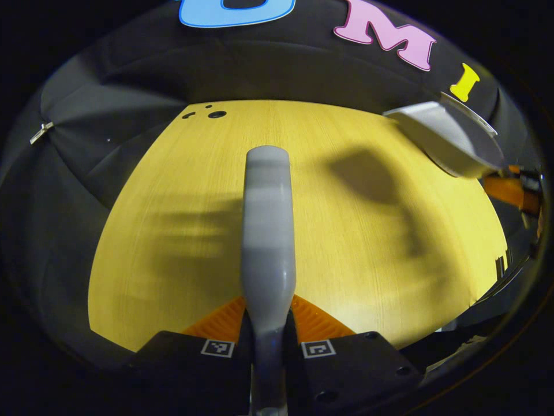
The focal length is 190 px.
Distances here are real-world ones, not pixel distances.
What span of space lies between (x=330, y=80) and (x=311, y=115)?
0.574 feet

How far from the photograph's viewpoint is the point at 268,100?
20.89 inches

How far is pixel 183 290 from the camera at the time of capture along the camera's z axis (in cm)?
18.2

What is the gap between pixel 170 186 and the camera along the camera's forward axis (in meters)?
0.281

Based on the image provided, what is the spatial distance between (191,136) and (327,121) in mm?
360

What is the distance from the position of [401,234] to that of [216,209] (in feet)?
0.957

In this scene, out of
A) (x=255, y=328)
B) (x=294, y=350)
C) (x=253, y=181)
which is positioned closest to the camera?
(x=294, y=350)

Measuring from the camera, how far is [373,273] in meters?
0.207

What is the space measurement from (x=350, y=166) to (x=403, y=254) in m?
0.209

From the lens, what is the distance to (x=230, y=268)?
20.6 centimetres

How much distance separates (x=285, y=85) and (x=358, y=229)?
0.537 m

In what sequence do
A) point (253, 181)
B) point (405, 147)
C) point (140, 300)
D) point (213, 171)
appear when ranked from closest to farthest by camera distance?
point (253, 181), point (140, 300), point (213, 171), point (405, 147)

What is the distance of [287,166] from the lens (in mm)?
136

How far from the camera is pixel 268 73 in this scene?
0.425m

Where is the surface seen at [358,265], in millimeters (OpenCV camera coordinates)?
(107, 84, 215)

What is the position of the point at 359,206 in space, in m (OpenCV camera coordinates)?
(0.132, -0.003, 0.275)

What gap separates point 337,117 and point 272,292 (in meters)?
0.561

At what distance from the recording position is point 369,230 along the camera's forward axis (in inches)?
9.75

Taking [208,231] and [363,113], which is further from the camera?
[363,113]

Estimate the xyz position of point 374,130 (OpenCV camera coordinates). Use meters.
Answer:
(0.287, -0.257, 0.445)

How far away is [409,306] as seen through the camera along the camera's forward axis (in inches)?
6.76

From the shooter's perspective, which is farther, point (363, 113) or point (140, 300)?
point (363, 113)

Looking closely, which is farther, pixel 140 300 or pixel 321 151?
pixel 321 151
